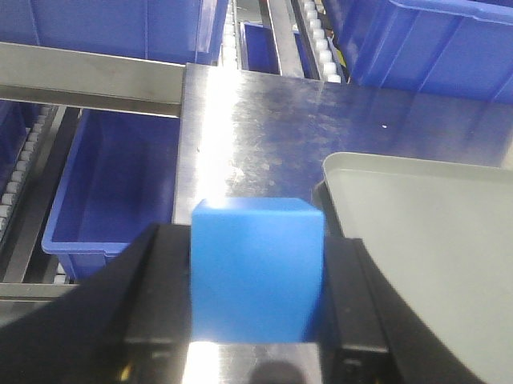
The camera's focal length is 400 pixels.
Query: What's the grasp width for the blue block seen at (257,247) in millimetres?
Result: 32 mm
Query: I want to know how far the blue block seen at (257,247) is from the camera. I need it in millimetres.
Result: 95 mm
